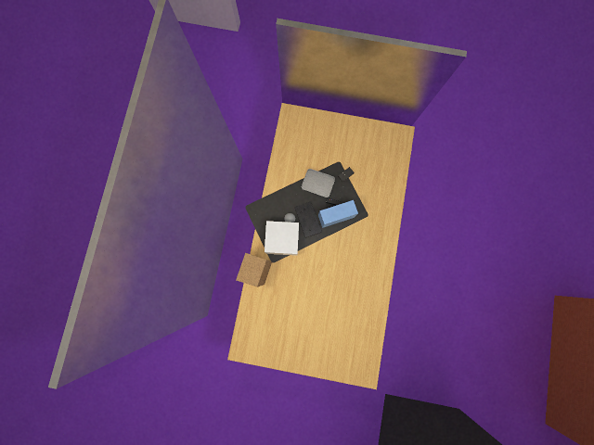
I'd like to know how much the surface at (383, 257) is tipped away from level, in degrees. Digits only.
0
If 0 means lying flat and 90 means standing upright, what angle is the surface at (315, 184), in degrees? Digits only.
0
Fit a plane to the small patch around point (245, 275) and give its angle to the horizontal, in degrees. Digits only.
0
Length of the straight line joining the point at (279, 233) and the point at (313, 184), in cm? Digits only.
26
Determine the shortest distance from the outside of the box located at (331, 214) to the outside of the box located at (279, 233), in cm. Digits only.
9
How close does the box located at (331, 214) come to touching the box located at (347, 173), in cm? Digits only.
10
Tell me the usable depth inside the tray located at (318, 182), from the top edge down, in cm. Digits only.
2
